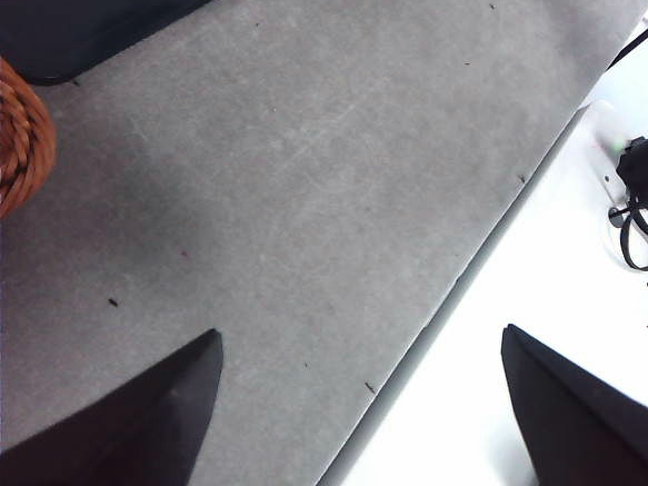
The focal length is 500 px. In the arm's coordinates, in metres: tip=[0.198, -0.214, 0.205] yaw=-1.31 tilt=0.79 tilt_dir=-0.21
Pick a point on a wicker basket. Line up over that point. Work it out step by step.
Wicker basket: at (28, 136)
Where the gripper would land: (227, 370)
Error right in the picture: about -0.102 m
Error up in the picture: about 0.088 m
Picture right, in the arm's axes = (cos(yaw), sin(yaw)) = (cos(-1.31), sin(-1.31)) = (0.258, -0.966)
Picture up, in the arm's axes = (-sin(yaw), cos(yaw)) = (0.966, 0.258)
Move = error right * picture right + error up * picture up = -0.102 * (0.258, -0.966) + 0.088 * (0.966, 0.258) = (0.059, 0.121) m
New position = tip + move = (0.198, -0.214) + (0.059, 0.121) = (0.257, -0.093) m
Length of the move = sqrt(0.059^2 + 0.121^2) = 0.135 m
Lined up already (within 0.02 m)? 0.135 >= 0.02, so no
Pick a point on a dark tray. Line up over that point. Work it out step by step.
Dark tray: at (75, 8)
Where the gripper would land: (227, 370)
Error right in the picture: about -0.105 m
Error up in the picture: about 0.193 m
Picture right, in the arm's axes = (cos(yaw), sin(yaw)) = (cos(-1.31), sin(-1.31)) = (0.258, -0.966)
Picture up, in the arm's axes = (-sin(yaw), cos(yaw)) = (0.966, 0.258)
Move = error right * picture right + error up * picture up = -0.105 * (0.258, -0.966) + 0.193 * (0.966, 0.258) = (0.159, 0.151) m
New position = tip + move = (0.198, -0.214) + (0.159, 0.151) = (0.357, -0.063) m
Length of the move = sqrt(0.159^2 + 0.151^2) = 0.219 m
Lined up already (within 0.02 m)? 0.219 >= 0.02, so no
